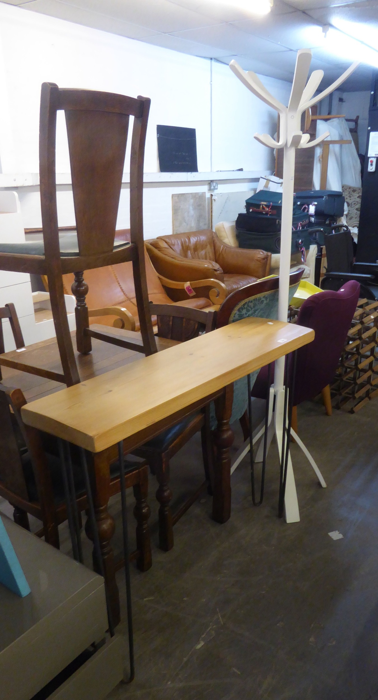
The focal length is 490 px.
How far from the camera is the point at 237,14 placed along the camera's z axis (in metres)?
3.44

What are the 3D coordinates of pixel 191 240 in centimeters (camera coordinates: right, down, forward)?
(2, -106, 472)

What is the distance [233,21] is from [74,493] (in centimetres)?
376

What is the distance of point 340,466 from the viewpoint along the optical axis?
2.40 m

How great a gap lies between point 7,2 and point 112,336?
8.86 ft

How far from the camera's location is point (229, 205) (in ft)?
18.5

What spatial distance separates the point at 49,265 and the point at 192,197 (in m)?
4.11

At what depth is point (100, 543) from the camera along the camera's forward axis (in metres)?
1.39

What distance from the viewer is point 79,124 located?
1204 mm

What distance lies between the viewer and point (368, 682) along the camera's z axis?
1.36m

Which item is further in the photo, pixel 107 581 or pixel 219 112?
pixel 219 112

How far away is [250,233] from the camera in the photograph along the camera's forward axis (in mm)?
5004

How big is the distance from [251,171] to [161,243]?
2.20 m

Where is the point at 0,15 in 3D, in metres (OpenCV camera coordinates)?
(-1.22, -2.15, 3.13)

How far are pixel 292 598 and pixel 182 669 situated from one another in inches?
17.6

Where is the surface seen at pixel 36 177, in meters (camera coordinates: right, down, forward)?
(-1.06, -1.20, 3.37)

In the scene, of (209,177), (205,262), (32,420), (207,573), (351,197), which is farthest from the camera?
(351,197)

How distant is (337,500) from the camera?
2.14 metres

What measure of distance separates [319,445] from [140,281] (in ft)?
4.92

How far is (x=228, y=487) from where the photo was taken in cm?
194

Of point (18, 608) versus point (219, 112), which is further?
point (219, 112)

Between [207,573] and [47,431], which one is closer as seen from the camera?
[47,431]

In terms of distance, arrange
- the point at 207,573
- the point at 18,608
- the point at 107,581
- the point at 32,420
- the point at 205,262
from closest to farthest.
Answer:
the point at 18,608
the point at 32,420
the point at 107,581
the point at 207,573
the point at 205,262
